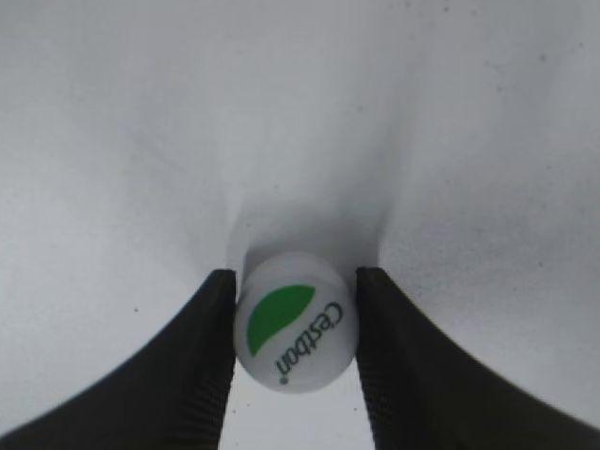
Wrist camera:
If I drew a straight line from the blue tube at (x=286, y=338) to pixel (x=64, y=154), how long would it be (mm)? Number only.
Not in this picture
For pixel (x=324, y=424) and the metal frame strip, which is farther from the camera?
Metal frame strip not found
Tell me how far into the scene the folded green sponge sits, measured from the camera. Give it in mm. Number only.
Folded green sponge not found
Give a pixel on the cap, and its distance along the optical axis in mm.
(x=294, y=322), 106 mm
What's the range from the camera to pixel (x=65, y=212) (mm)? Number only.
120
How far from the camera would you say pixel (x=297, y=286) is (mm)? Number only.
105
